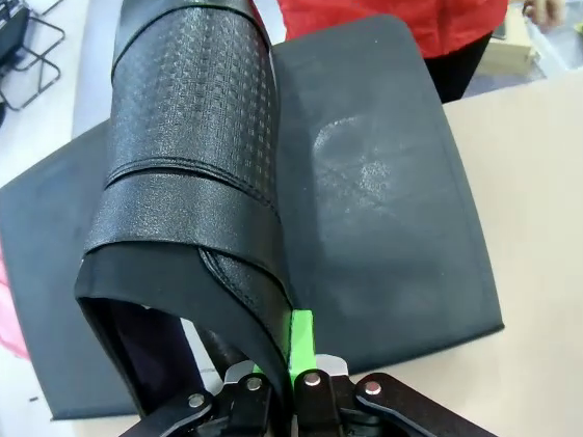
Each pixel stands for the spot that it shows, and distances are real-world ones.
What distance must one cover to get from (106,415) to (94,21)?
258.1 cm

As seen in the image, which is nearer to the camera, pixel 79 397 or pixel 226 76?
pixel 226 76

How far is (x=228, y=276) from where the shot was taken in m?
0.097

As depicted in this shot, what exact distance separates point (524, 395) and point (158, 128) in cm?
34.4

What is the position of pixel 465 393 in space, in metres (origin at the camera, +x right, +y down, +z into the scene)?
(0.151, 0.150, 0.279)

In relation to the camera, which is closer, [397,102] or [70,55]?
[397,102]

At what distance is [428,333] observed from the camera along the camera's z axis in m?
0.245

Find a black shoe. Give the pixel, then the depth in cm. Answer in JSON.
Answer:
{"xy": [195, 132], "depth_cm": 10.8}

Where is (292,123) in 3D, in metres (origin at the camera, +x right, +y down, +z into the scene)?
(0.001, -0.069, 0.267)

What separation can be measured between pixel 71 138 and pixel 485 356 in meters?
2.038

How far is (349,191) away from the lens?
0.259 meters

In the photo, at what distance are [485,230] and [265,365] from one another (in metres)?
0.281

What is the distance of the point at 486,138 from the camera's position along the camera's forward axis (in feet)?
1.092

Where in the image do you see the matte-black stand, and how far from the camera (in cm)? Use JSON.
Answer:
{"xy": [387, 183], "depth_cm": 25.4}

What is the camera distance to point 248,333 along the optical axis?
0.322 feet

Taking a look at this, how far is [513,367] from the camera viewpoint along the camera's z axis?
273 millimetres

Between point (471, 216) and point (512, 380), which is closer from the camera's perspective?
point (471, 216)

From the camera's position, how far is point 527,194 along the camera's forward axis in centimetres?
30.9

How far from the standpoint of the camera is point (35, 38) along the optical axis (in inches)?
86.07
